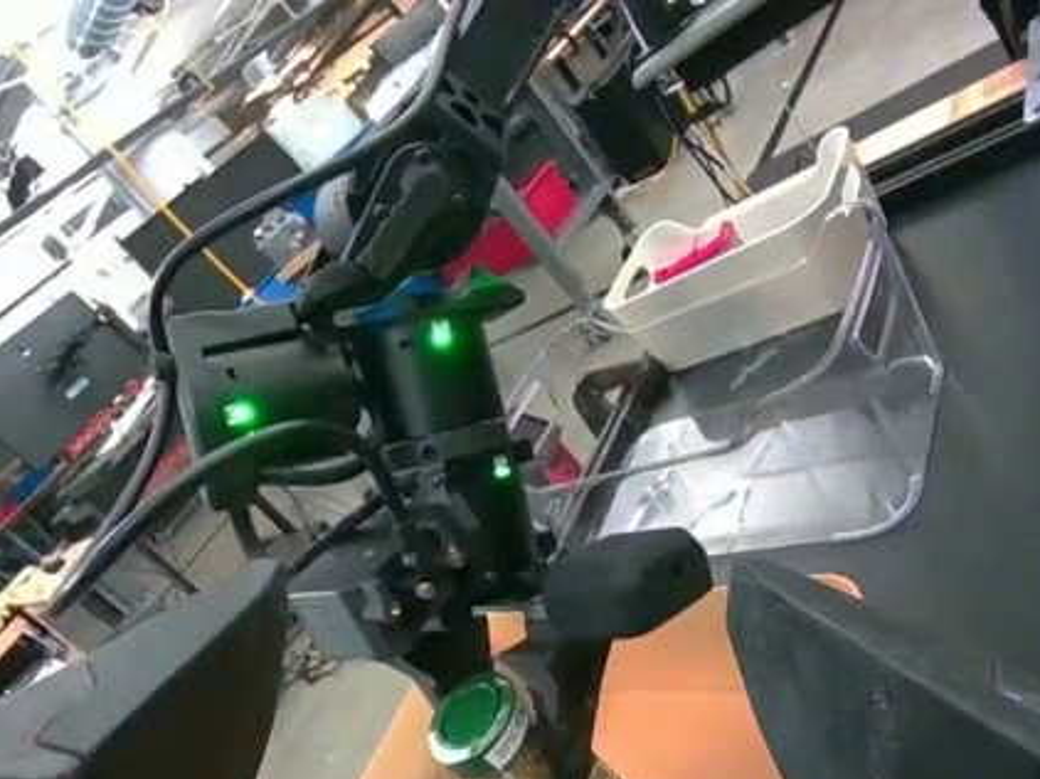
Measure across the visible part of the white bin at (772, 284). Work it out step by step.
Actual size ≈ 10.9 cm
Edges: (722, 211), (785, 331)
Apparent size = √((785 − 722)² + (331 − 211)²) = 136 px
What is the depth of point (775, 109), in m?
3.459
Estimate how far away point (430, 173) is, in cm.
28.9
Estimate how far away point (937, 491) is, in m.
0.398
